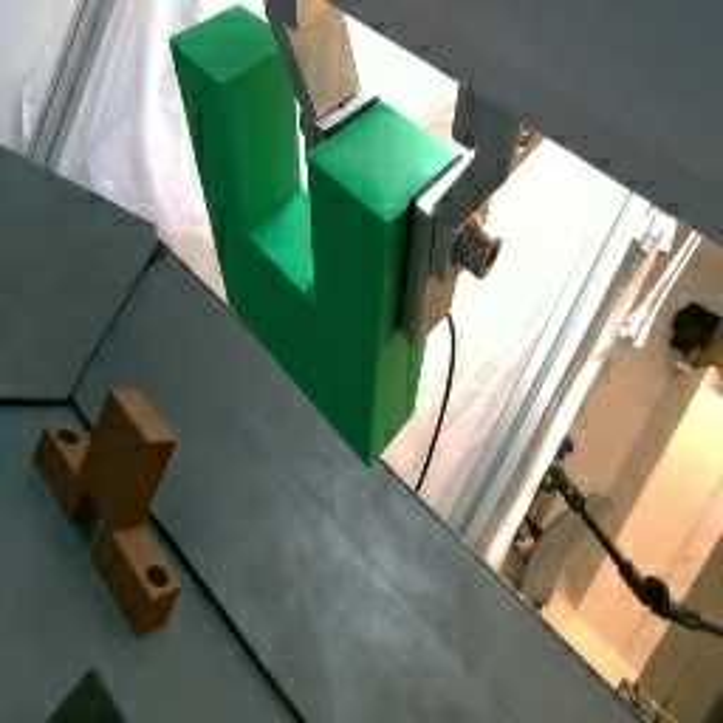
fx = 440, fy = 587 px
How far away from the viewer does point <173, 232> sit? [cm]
66.7
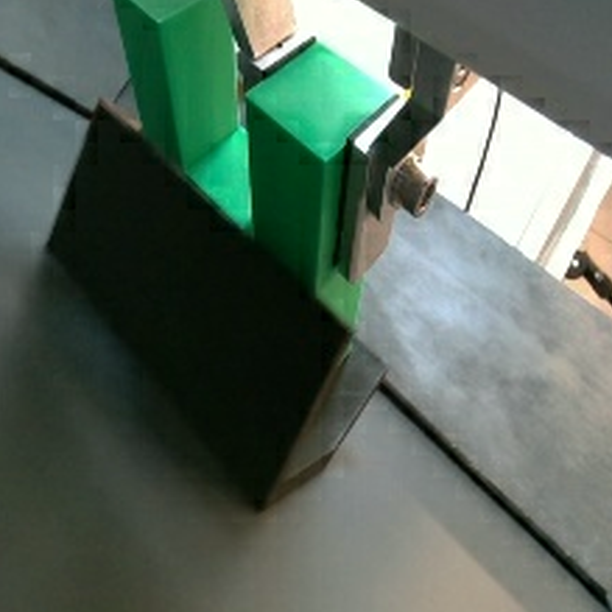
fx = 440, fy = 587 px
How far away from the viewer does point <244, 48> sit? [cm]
12.2
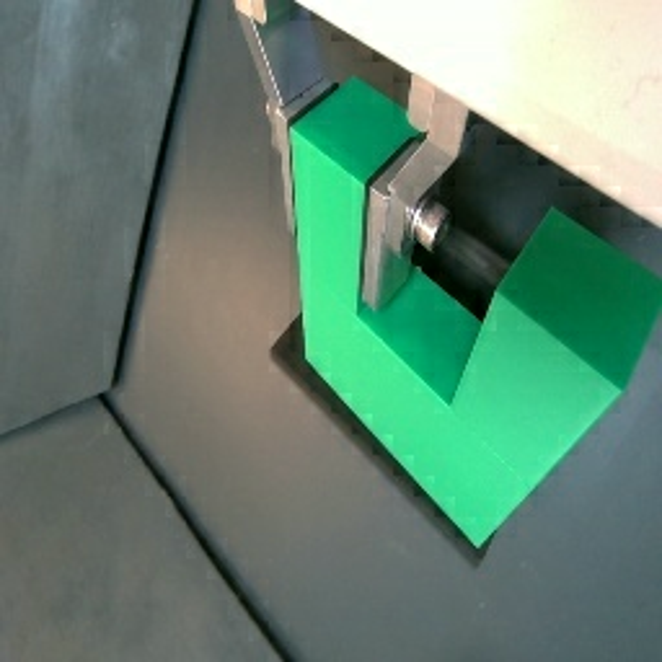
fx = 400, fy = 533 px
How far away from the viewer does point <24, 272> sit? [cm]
29.3
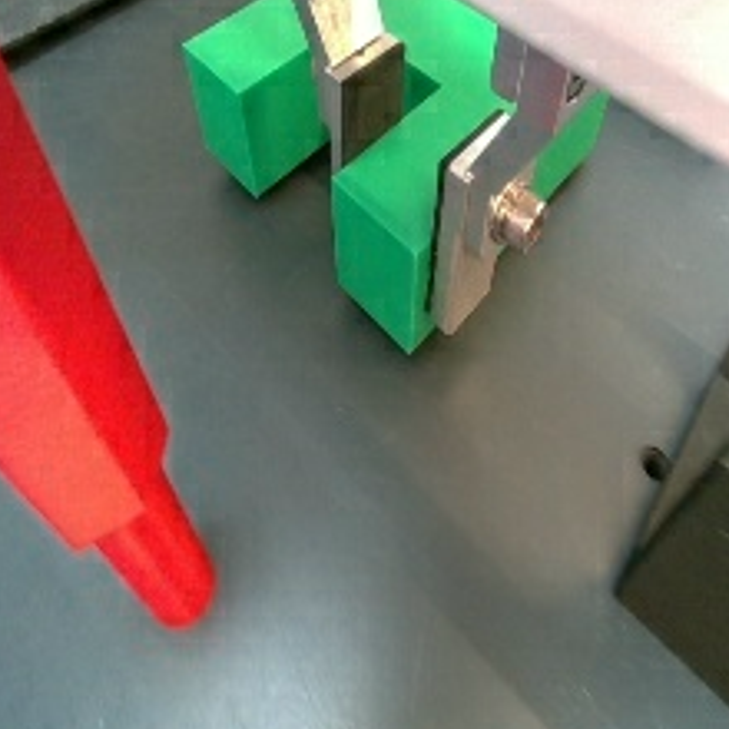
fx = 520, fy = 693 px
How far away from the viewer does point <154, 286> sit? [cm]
16.7
